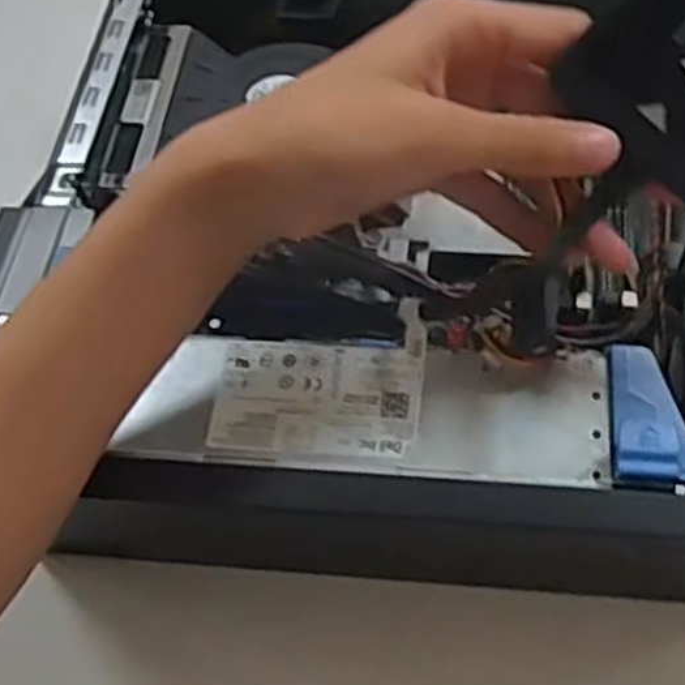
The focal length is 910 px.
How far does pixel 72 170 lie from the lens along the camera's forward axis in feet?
1.327

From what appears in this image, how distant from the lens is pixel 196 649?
0.408 m

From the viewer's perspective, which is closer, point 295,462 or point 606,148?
point 606,148

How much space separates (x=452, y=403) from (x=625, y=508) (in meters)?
0.072

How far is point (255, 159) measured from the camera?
0.278m

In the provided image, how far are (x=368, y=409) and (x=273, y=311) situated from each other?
116 millimetres

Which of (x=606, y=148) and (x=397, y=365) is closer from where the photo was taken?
(x=606, y=148)

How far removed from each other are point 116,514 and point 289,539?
0.073 metres

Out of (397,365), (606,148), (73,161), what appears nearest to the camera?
(606,148)

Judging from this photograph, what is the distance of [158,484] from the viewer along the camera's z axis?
1.090 ft

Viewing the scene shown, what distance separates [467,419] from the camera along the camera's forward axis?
0.339 m

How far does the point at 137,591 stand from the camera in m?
0.409

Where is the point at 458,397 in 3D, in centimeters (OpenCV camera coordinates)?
(4.4, 2.0, 34.2)

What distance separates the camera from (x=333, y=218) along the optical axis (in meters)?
0.307

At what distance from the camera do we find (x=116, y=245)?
28.8 cm

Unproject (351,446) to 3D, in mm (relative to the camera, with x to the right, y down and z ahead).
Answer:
(4, 37, 339)

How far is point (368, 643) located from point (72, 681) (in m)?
0.120

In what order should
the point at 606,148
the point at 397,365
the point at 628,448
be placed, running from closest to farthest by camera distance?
the point at 606,148, the point at 628,448, the point at 397,365

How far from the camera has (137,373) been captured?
1.028 feet

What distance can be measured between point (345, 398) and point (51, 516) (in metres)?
0.107

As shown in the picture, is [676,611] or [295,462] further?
[676,611]

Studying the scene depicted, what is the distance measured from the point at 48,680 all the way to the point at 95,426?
0.140 metres

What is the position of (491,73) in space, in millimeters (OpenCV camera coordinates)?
(50, -90, 295)
